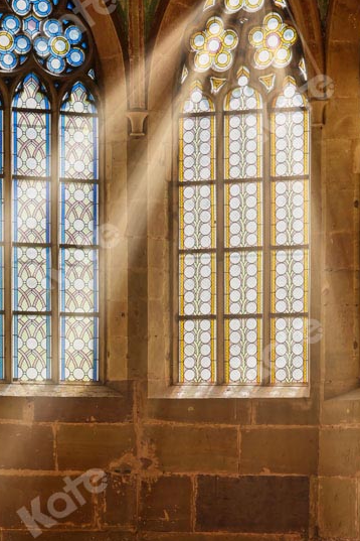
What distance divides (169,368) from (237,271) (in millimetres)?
1129

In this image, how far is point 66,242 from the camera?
15.6 meters

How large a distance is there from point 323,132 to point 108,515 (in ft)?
13.3

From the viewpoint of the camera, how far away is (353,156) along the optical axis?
15010mm

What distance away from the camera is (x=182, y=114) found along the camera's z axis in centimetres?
1590

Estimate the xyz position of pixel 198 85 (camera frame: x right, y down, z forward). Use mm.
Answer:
(180, -1802, 15907)

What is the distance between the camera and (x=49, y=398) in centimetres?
1500

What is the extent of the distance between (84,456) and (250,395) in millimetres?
1639

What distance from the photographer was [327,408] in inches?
581

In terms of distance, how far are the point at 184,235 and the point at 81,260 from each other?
1030mm

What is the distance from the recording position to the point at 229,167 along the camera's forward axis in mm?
15719

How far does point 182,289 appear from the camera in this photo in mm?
15716

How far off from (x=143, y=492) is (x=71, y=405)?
3.43 ft

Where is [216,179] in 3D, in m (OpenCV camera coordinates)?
(0.35, -0.87, 15.71)

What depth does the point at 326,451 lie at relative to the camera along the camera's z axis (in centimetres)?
1472

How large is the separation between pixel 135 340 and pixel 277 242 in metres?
1.63

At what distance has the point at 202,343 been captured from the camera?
1557cm

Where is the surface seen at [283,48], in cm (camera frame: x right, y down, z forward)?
(99, -212, 1566)
